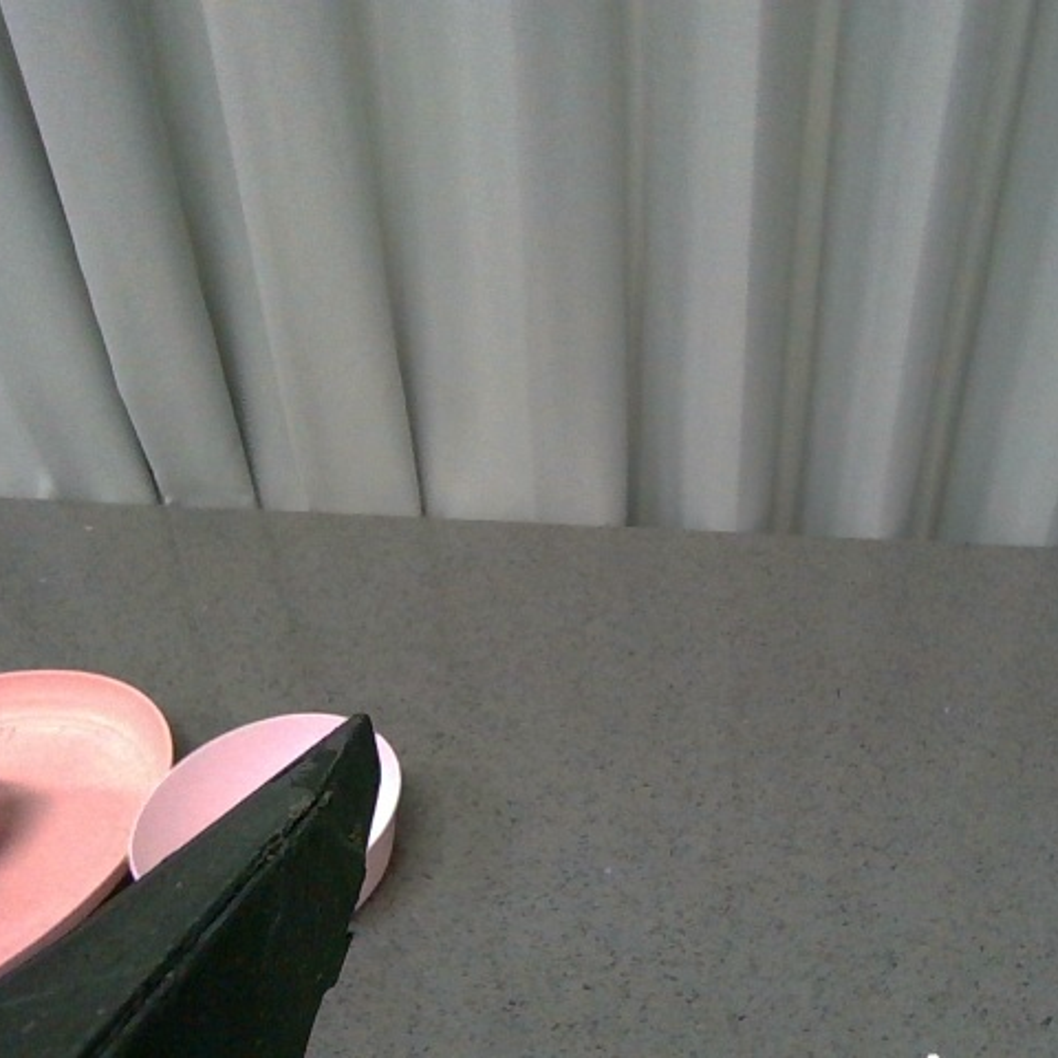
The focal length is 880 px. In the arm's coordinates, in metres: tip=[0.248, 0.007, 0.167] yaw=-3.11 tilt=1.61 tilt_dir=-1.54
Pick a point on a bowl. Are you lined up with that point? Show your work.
Bowl: at (223, 770)
Where the gripper would land if lowered straight down: below the picture
Error right in the picture ≈ -0.228 m
Error up in the picture ≈ 0.258 m
Picture right, in the arm's axes = (cos(yaw), sin(yaw)) = (cos(-3.11), sin(-3.11)) = (-1.000, -0.032)
Picture up, in the arm's axes = (-sin(yaw), cos(yaw)) = (0.032, -1.000)
Move = error right × picture right + error up × picture up = -0.228 × (-1.000, -0.032) + 0.258 × (0.032, -1.000) = (0.236, -0.251) m
New position = tip + move = (0.248, 0.007) + (0.236, -0.251) = (0.484, -0.244) m
Distance to move = √(0.236² + (-0.251)²) = 0.345 m
Lined up (within 0.02 m)? 0.345 ≥ 0.02, so no
